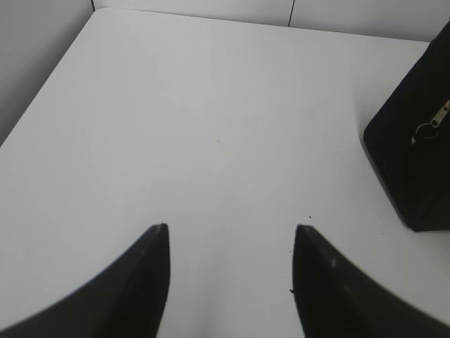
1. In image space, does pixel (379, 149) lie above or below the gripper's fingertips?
Pixel (379, 149) appears above the gripper's fingertips in the photo.
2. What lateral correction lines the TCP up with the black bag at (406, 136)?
19.9 cm to the right or so.
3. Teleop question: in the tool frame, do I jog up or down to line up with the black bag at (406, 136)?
Move down.
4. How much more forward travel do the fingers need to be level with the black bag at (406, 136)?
The black bag at (406, 136) is 27.3 cm ahead.
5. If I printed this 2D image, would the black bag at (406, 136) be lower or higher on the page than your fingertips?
In the 2D image, the black bag at (406, 136) appears higher than the fingertips.
